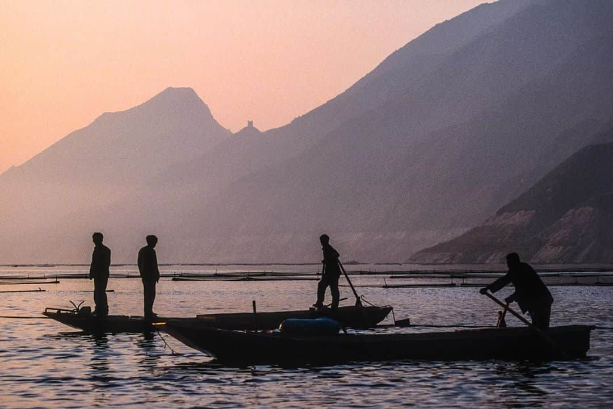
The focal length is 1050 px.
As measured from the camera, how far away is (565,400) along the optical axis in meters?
22.3

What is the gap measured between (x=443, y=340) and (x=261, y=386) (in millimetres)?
5896

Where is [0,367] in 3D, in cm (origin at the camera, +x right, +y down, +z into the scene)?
(-832, 444, 2842)

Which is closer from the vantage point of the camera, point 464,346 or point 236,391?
point 236,391

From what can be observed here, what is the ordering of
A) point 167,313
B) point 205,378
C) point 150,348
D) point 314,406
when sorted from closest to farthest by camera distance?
point 314,406, point 205,378, point 150,348, point 167,313

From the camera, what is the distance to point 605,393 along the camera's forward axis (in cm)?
2302

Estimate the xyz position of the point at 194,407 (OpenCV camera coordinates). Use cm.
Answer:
(-229, 417, 2147)

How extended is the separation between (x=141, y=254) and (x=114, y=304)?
36.6 metres

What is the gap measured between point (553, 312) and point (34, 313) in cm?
2789

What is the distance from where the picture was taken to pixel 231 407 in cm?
2152

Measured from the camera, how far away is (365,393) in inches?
917

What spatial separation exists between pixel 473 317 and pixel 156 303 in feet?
86.6

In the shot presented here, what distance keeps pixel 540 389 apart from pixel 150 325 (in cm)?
1601

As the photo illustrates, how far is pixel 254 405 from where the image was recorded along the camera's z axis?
21812 millimetres

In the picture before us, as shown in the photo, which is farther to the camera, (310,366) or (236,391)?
(310,366)

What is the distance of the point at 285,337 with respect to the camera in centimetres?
2734

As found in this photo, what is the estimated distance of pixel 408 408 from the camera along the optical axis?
2131cm

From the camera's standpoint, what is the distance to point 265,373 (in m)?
26.8

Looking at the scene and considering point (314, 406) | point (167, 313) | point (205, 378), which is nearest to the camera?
point (314, 406)

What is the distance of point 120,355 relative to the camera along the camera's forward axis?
30828mm

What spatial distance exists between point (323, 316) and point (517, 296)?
28.7ft

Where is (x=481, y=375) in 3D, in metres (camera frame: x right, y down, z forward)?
(4.34, 4.25, 25.91)
